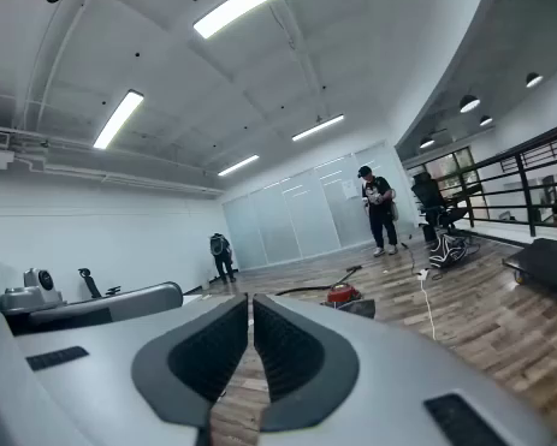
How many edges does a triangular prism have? Nine
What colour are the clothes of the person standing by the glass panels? Mostly black
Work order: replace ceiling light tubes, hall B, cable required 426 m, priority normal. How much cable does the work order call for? 426 m
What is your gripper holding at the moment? Nothing
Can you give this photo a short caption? Two people in a bright, white-walled workspace
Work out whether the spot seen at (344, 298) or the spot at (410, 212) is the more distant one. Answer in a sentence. Given the spot seen at (344, 298) and the spot at (410, 212), the farther one from the lens is the spot at (410, 212).
